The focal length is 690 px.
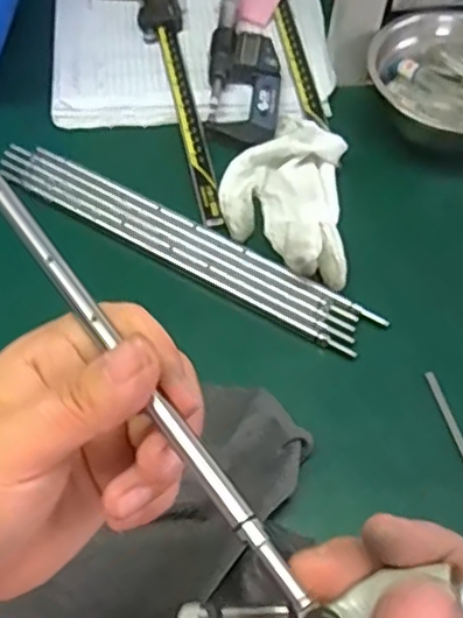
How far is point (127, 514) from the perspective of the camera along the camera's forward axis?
21.1cm

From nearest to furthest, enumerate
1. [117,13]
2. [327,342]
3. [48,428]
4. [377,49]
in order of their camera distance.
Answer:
[48,428]
[327,342]
[377,49]
[117,13]

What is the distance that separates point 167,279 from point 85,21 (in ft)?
0.886

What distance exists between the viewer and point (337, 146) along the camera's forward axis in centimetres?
50.5

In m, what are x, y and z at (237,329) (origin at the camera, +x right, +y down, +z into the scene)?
(0.004, 0.015, 0.447)

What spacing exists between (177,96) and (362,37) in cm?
14.2

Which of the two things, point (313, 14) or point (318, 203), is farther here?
point (313, 14)

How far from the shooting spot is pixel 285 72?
0.572m

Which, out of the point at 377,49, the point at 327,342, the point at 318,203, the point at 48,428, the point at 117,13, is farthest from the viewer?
the point at 117,13

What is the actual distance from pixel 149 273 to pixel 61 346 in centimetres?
24.7

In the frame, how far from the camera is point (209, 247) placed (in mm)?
473

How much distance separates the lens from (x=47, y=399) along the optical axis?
0.653ft

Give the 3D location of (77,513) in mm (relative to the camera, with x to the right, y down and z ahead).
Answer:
(-55, 73, 236)

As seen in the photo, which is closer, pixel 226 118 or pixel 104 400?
pixel 104 400

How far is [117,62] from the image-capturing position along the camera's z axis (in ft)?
1.903

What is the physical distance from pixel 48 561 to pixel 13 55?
477mm

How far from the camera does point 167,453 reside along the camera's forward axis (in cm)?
20.0

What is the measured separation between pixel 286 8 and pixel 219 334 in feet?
1.033

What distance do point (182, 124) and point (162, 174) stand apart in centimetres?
5.1

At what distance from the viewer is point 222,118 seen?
54.4 cm

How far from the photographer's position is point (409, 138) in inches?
21.68

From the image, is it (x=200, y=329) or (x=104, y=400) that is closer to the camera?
(x=104, y=400)

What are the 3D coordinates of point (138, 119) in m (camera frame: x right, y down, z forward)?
(-0.070, -0.139, 0.545)
